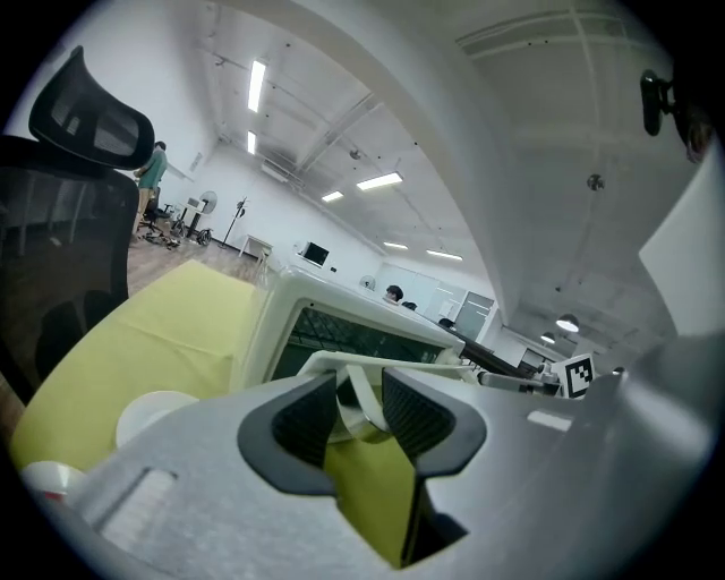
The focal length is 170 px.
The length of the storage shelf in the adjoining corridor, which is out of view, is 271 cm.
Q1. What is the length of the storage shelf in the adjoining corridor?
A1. The storage shelf is 271 cm long.

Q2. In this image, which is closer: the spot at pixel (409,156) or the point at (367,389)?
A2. the point at (367,389)

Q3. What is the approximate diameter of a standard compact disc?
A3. Approximately 12 cm

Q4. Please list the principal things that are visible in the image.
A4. The image shows gripper jaws, a white-framed appliance, a yellow-green surface, a mesh chair, ceiling lights, a black-and-white marker and several people.

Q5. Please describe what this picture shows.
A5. A fisheye view from a gripper shows its dark jaws in front of a white-framed appliance on a yellow-green surface, inside a large white room with ceiling lights and a few people in the background.

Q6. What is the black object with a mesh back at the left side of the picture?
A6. An office chair

